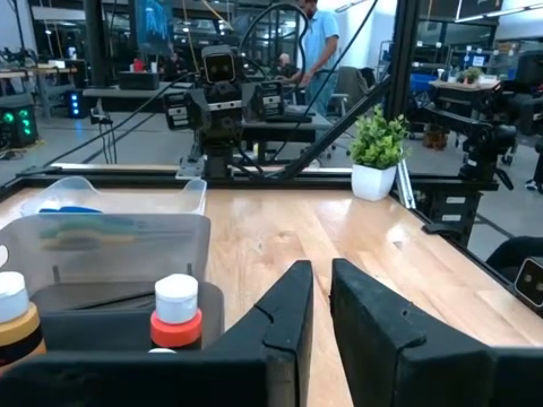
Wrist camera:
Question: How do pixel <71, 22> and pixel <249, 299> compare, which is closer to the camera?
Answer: pixel <249, 299>

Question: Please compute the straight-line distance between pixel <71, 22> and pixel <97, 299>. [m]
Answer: 4.702

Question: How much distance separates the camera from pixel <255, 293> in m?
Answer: 0.410

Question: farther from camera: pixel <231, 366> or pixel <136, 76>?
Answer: pixel <136, 76>

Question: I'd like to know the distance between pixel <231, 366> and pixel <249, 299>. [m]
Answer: 0.375

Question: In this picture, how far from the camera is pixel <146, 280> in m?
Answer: 0.418

